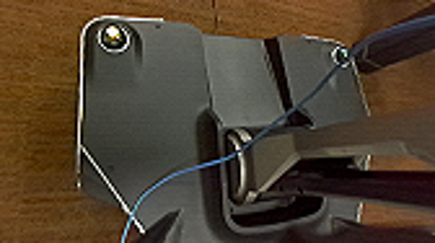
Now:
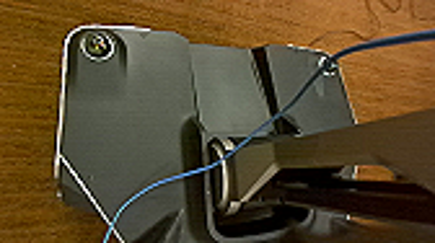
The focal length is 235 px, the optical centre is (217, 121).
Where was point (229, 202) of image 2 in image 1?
[247, 192]
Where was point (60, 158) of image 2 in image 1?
[81, 150]
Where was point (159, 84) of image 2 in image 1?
[174, 76]
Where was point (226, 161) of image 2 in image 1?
[244, 152]
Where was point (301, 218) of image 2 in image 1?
[316, 208]
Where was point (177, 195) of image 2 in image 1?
[194, 185]
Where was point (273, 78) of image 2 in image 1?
[286, 70]
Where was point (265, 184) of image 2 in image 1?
[284, 174]
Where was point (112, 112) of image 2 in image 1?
[129, 104]
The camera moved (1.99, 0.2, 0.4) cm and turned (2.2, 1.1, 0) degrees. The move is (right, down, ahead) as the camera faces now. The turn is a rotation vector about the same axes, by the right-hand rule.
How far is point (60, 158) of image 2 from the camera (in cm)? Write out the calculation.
Match in image 1: (81, 150)
Lens distortion: small
With the camera's turn undone = (81, 150) rotated by (-2.2, -1.1, 0) degrees = (74, 160)
Parallax in x = 74 - 60 = 14 px
Pixels from centre = 74 - 217 = -143 px
Depth = (focal length · move right - pixels from centre · move ahead) / parallax = (235 · 1.99 - (-143) · 0.4) / 14 = (467.65 - (-57.2)) / 14 = 524.85 / 14 = 37.5 cm
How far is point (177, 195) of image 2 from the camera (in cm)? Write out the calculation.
Match in image 1: (194, 185)
Lens distortion: small
With the camera's turn undone = (194, 185) rotated by (-2.2, -1.1, 0) degrees = (189, 195)
Parallax in x = 189 - 177 = 12 px
Pixels from centre = 189 - 217 = -28 px
Depth = (focal length · move right - pixels from centre · move ahead) / parallax = (235 · 1.99 - (-28) · 0.4) / 12 = (467.65 - (-11.2)) / 12 = 478.85 / 12 = 39.9 cm
